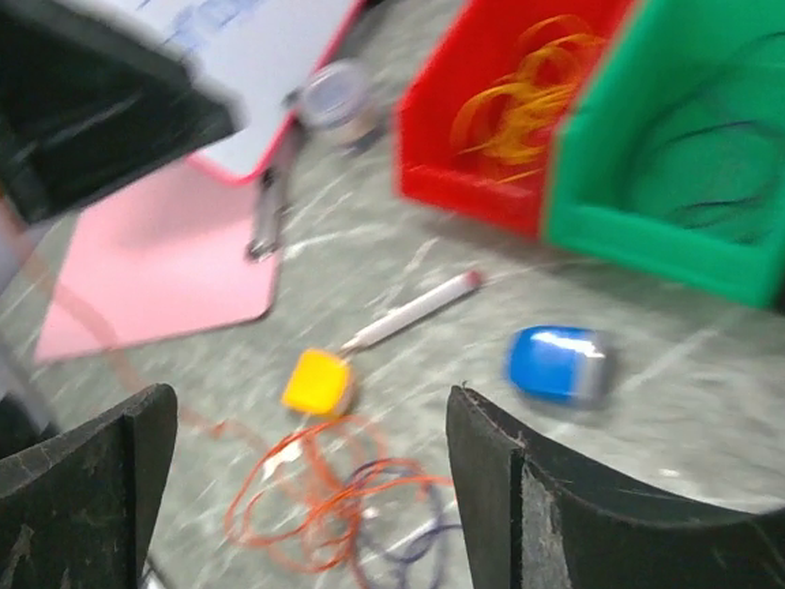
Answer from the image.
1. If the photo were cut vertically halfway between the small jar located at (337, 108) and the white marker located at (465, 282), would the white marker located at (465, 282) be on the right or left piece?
right
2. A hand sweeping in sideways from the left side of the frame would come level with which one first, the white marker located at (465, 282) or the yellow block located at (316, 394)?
the yellow block
